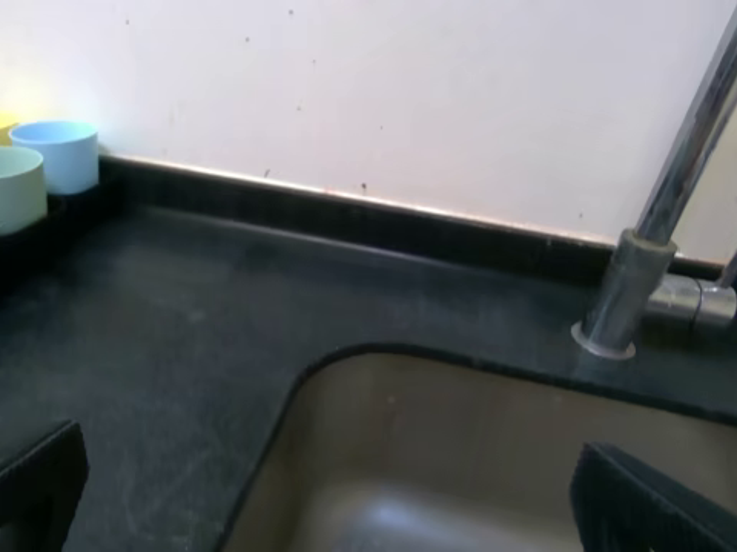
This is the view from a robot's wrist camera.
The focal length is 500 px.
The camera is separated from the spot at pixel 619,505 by 8.6 cm.
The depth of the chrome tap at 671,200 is 35.5 cm.
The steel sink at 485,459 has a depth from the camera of 42.5 cm.
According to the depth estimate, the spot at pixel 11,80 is 50.8 cm from the camera.
